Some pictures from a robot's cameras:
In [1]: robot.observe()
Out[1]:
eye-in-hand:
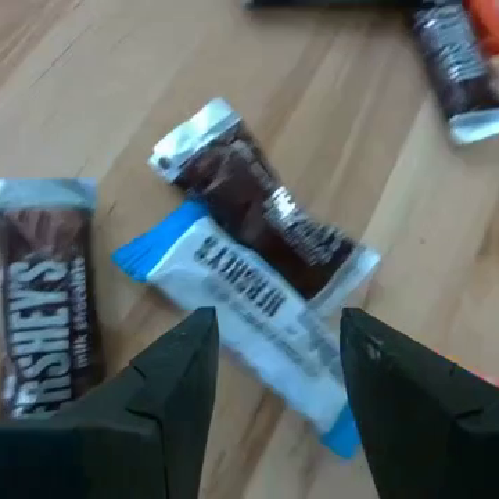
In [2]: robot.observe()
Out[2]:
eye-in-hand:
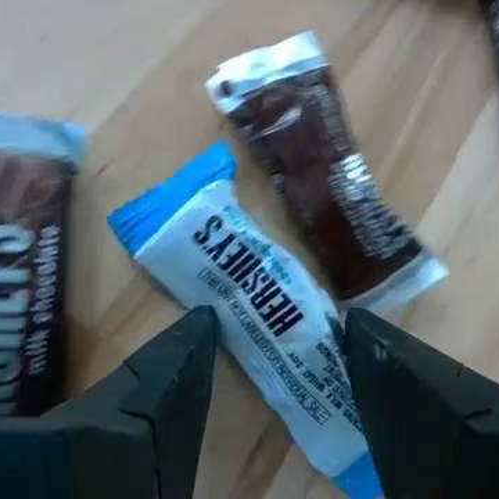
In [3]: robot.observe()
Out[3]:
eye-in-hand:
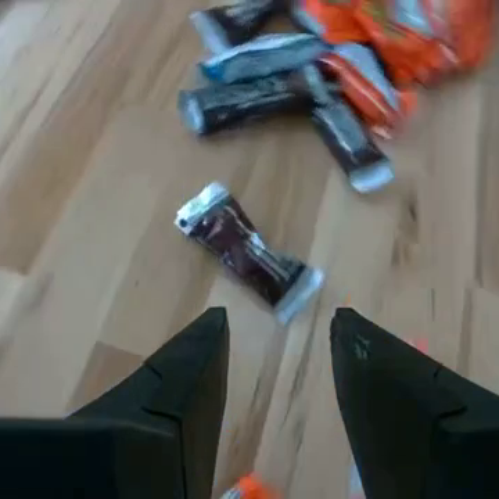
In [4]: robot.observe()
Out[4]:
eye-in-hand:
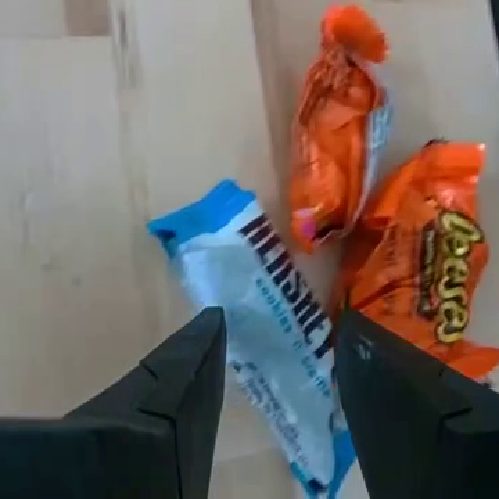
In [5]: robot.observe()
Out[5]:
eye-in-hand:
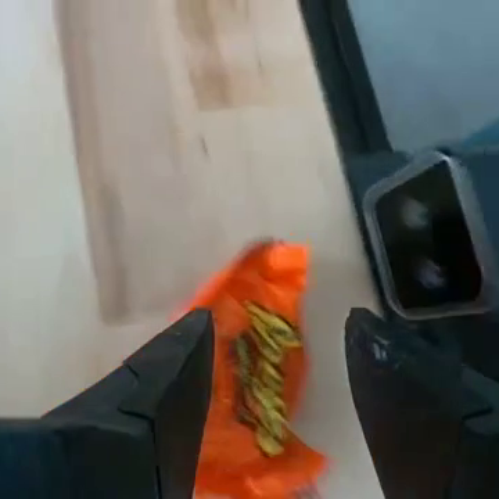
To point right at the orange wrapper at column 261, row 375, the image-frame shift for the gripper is down.
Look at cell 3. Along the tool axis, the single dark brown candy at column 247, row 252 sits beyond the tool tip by 11.6 centimeters.
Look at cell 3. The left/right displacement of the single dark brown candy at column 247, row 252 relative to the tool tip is 0.8 centimeters to the left.
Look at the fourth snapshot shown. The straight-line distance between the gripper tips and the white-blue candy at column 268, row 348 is 0.9 centimeters.
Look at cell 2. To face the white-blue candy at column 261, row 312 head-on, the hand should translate 0.6 centimeters to the left and 0.7 centimeters up.
